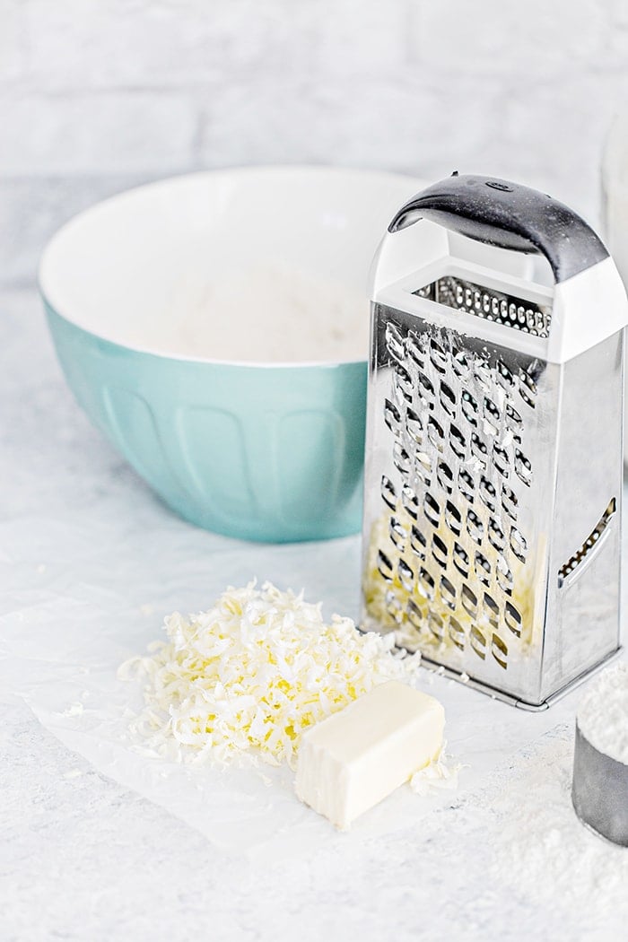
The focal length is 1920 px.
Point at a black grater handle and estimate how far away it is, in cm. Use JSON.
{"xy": [507, 220], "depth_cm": 76.7}
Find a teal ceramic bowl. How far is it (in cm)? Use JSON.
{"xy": [229, 340], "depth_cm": 102.2}
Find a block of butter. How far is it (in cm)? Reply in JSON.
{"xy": [368, 750], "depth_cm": 75.5}
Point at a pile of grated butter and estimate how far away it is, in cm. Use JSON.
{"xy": [254, 675], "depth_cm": 80.3}
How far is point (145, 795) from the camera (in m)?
0.779
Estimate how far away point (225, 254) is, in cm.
104.6
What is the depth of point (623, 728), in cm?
73.5
